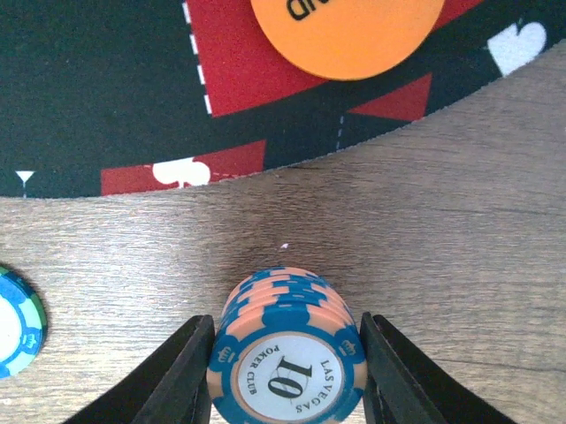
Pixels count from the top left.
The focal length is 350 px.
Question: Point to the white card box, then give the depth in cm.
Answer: I can't tell, because I don't see any white card box.

